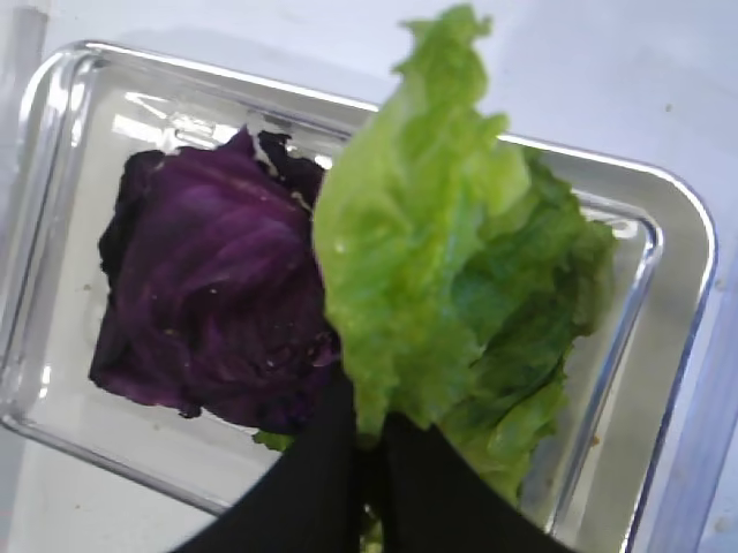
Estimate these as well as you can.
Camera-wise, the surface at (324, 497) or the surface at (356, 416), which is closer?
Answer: the surface at (324, 497)
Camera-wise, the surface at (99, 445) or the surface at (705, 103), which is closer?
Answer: the surface at (705, 103)
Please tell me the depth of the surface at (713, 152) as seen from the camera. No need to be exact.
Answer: ~202 millimeters
